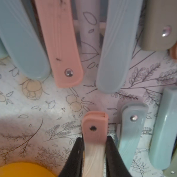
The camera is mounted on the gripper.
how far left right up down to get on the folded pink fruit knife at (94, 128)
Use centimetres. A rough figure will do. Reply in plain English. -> Roughly 0 centimetres to the right and 2 centimetres up.
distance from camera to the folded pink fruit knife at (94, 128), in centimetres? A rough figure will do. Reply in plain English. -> I'd say 9 centimetres.
